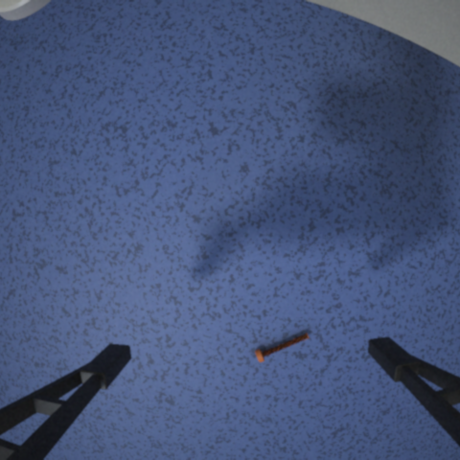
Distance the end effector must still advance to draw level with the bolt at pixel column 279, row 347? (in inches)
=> 3.0in
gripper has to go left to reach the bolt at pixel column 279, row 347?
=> no
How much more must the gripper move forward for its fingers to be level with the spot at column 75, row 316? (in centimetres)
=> 7.8cm
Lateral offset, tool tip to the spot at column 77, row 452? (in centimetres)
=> left 15.5cm
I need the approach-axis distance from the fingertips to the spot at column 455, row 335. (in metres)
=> 0.086m
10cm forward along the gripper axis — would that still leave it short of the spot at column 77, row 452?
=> no
